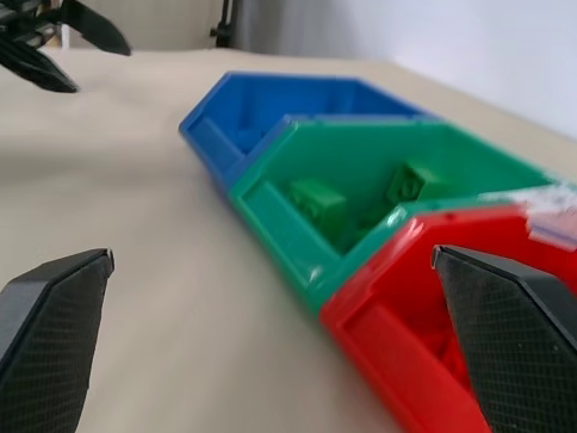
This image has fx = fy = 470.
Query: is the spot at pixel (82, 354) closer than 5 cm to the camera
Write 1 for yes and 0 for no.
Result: 0
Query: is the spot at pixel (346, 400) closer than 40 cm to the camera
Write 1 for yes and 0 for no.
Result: 1
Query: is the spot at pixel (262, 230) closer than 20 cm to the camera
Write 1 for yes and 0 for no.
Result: 0
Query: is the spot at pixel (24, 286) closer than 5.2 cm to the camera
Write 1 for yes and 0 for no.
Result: 0
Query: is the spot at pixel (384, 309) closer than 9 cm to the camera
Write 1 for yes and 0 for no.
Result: 0
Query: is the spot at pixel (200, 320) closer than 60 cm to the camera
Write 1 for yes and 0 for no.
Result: 1
